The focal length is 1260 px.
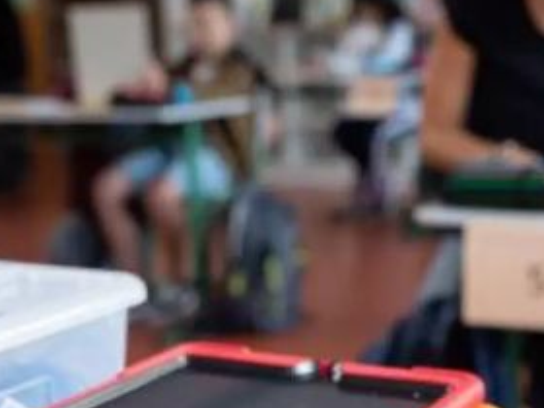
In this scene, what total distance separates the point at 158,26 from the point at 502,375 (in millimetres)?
6116

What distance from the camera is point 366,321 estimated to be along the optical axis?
3827mm

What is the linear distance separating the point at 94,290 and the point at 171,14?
657cm

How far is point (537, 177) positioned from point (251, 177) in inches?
99.2

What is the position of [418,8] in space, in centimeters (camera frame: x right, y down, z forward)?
(75, -100, 643)

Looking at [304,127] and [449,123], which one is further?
[304,127]

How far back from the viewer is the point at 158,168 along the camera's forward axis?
418 cm

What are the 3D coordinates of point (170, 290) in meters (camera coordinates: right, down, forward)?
(-0.34, 0.29, 4.17)

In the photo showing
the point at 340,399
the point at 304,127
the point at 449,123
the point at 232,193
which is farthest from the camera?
the point at 304,127

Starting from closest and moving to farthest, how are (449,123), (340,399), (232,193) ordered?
(340,399)
(449,123)
(232,193)

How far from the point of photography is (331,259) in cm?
486

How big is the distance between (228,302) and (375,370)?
2991mm

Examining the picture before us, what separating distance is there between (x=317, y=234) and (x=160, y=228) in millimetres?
1364

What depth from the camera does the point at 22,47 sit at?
287 inches

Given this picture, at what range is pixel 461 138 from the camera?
203 centimetres

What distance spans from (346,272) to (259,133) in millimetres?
620

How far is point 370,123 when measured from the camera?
554cm

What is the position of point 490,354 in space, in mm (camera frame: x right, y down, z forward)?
(323, 222, 1853)

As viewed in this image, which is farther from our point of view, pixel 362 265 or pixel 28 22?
pixel 28 22

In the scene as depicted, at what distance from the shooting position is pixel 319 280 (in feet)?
14.7

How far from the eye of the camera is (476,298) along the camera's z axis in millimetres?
1575

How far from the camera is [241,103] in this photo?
13.5ft
